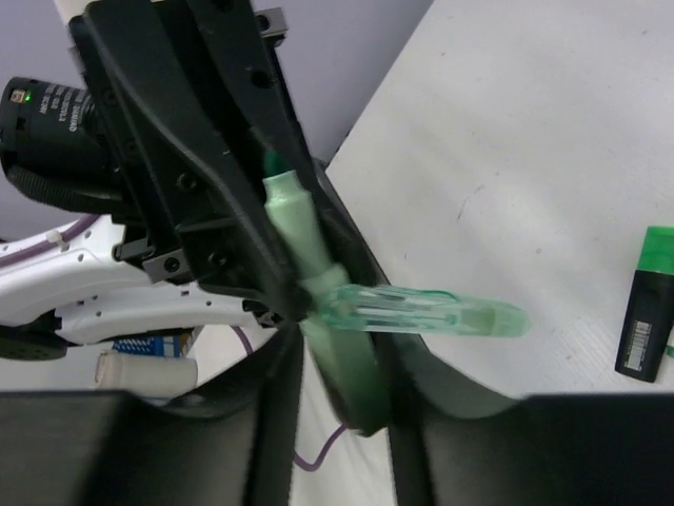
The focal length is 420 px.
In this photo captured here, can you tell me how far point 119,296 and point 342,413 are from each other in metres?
0.36

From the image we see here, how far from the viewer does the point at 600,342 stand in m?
0.30

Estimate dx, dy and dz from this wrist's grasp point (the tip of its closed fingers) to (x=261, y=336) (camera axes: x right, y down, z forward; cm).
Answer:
(-13.8, 11.1, 54.0)

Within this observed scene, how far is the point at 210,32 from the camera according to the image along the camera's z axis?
5.28 inches

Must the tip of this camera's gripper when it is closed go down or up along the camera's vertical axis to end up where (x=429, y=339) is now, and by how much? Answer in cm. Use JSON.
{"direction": "down", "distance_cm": 6.5}

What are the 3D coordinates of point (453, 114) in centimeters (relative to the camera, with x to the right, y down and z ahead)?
(12.3, -16.4, 46.8)

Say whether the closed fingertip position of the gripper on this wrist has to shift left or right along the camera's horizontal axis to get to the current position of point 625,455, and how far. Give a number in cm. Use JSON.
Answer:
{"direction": "right", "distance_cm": 2.2}

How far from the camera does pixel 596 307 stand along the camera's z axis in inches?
12.27

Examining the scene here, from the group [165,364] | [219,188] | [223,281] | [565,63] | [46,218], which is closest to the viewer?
[219,188]

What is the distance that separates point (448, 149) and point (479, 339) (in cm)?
21.3

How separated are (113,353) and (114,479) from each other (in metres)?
0.89

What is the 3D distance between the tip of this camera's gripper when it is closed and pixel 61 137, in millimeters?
174

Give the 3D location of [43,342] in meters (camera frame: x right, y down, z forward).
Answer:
(-0.287, 0.079, 0.390)

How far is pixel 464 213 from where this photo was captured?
1.401 feet

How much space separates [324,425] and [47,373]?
2.28 meters

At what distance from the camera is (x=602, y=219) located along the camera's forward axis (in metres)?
0.32

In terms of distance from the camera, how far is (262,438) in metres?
0.06

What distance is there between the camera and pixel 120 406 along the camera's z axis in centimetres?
3.3

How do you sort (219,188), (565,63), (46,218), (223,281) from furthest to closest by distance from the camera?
(46,218) > (565,63) > (223,281) > (219,188)

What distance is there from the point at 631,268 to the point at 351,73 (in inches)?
18.51

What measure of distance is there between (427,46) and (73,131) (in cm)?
45.2

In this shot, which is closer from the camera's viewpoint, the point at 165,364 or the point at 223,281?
the point at 223,281

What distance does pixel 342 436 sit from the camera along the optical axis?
1.632 ft

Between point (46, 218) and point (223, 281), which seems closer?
point (223, 281)

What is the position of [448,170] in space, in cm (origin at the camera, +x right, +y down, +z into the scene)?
(11.3, -9.8, 45.7)

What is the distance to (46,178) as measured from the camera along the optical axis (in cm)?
21.9

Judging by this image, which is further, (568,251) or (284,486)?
(568,251)
